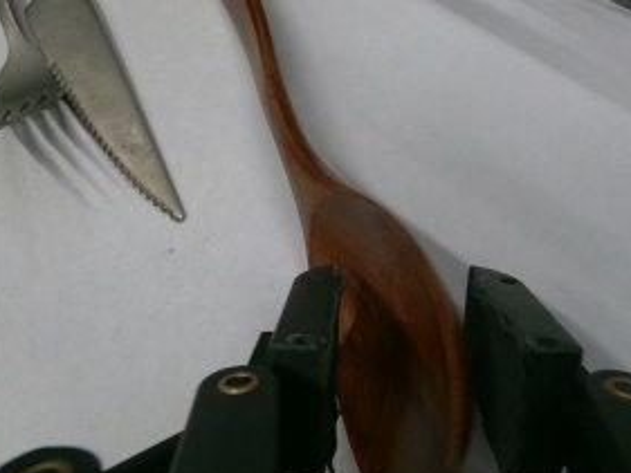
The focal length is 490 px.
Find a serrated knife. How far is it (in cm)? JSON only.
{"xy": [68, 28], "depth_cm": 15.8}
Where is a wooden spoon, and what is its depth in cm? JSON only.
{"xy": [403, 366], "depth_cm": 8.9}
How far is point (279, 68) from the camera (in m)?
0.145
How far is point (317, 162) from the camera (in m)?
0.120
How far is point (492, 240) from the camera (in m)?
0.118
